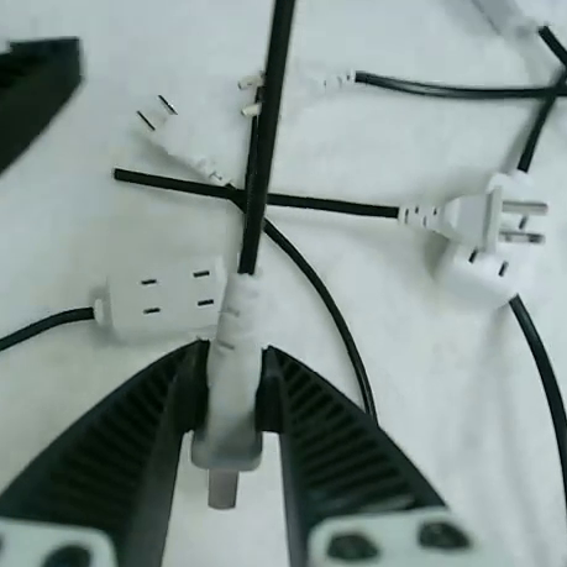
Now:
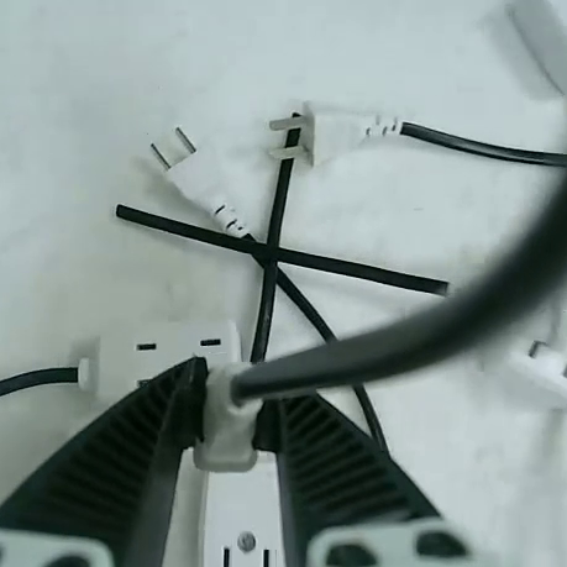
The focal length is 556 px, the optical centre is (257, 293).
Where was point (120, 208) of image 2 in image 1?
[117, 171]
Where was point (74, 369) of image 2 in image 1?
[91, 309]
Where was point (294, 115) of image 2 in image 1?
[261, 74]
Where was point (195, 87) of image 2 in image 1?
[173, 58]
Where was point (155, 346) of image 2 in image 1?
[155, 281]
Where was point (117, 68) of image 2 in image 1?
[103, 48]
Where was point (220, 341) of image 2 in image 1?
[209, 272]
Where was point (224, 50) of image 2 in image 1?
[195, 22]
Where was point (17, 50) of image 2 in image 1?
hidden
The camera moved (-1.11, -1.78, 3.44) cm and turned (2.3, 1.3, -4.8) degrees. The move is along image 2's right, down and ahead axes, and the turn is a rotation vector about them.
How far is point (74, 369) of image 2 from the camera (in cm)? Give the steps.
Same point in image 1: (91, 309)
Lens distortion: small
With the camera's turn undone = (91, 309) rotated by (-2.3, -1.3, 4.8) degrees = (75, 317)
Disparity in y = 317 − 369 = -52 px
Pixels from centre = 317 − 293 = 24 px
Depth = (focal length × move down − pixels from centre × move ahead) ÷ disparity = (556 × (-1.78) − 24 × 3.44) ÷ (-52) = (-989.68 − 82.56) ÷ (-52) = -1072.24 ÷ (-52) = 20.6 cm
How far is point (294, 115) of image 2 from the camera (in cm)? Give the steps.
Same point in image 1: (261, 74)
Lens distortion: small
With the camera's turn undone = (261, 74) rotated by (-2.3, -1.3, 4.8) degrees = (266, 100)
Disparity in x = 266 − 294 = -28 px
Pixels from centre = 266 − 257 = 9 px
Depth = (focal length × move right − pixels from centre × move ahead) ÷ disparity = (556 × (-1.11) − 9 × 3.44) ÷ (-28) = (-617.16 − 30.96) ÷ (-28) = -648.12 ÷ (-28) = 23.1 cm
